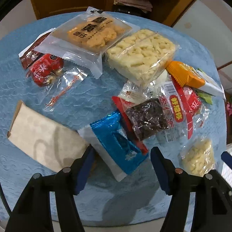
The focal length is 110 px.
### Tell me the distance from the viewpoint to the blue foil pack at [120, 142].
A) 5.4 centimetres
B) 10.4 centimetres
B

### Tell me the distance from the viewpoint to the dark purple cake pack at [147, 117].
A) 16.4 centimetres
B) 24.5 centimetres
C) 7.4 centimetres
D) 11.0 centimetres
D

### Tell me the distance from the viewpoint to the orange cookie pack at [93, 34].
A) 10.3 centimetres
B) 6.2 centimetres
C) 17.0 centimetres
A

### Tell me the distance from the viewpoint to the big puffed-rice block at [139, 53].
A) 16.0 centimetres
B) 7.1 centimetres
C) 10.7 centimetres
C

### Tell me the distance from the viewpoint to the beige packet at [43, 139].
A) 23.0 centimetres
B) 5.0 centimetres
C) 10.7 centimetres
C

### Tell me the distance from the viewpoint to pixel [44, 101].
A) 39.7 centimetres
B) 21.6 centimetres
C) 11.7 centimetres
C

